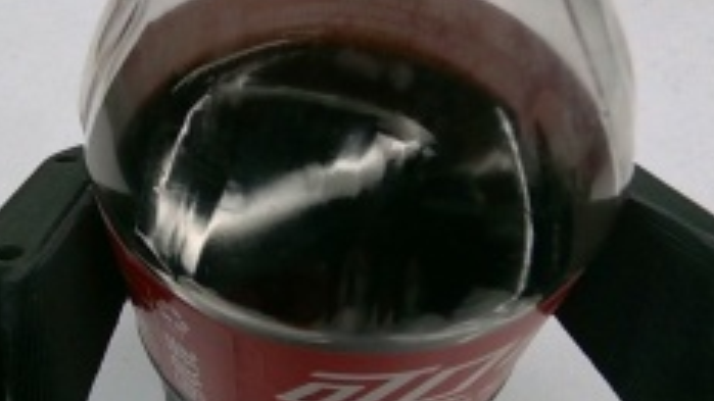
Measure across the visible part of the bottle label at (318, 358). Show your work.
Actual size ~ 4.8 cm
Opposite edges: (145, 342), (505, 376)
Size in pixels = sqrt((505 - 145)**2 + (376 - 342)**2) = 362 px
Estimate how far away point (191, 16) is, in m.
0.076
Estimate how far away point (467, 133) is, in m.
0.072
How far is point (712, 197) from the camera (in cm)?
19.6
